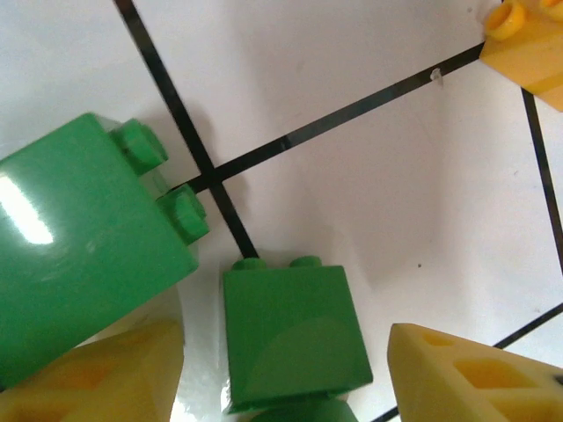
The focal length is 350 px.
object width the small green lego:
3.1 cm
